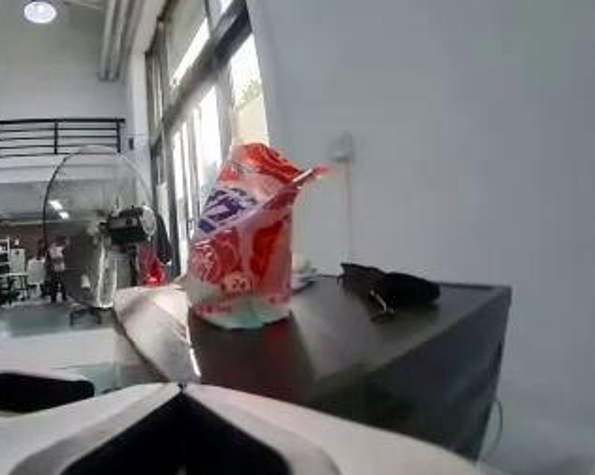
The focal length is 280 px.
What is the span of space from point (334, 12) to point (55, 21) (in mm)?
5986

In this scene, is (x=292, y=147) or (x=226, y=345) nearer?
(x=226, y=345)

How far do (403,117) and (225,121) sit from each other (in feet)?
5.771

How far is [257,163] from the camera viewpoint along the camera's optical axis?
1.297ft

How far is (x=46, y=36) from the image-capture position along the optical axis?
11.166 ft

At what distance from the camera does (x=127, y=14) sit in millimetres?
3301

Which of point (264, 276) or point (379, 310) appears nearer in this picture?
point (264, 276)

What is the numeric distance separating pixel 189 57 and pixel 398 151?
3062mm

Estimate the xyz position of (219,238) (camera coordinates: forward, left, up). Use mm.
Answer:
(304, 84, -1)

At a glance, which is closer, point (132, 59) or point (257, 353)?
point (257, 353)

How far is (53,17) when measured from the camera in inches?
110.77

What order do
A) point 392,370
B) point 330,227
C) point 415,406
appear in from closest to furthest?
1. point 392,370
2. point 415,406
3. point 330,227

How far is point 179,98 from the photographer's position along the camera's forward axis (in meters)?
2.872

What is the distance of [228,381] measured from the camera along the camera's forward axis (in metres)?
0.168

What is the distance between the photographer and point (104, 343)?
2241 mm

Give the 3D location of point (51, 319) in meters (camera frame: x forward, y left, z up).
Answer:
(2.872, 3.343, -1.184)

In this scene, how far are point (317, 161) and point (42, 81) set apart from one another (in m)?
5.911

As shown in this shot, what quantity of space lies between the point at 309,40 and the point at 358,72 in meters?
0.300

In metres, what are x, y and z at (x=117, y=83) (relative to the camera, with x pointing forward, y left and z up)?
(4.577, 3.382, 3.247)

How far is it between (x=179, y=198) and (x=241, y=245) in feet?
10.776

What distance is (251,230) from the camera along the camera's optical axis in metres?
0.291

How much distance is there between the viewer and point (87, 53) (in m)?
4.037

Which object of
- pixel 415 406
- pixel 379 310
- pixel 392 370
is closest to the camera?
pixel 392 370
